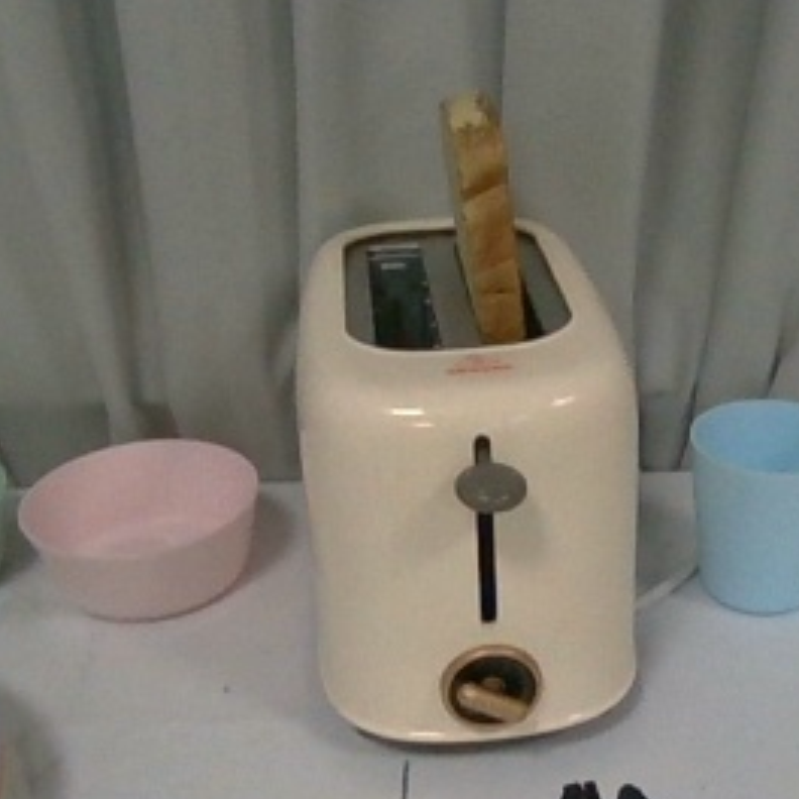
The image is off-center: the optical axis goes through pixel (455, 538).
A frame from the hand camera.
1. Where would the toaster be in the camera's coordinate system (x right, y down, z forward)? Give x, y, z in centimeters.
(0.3, -2.7, 42.6)
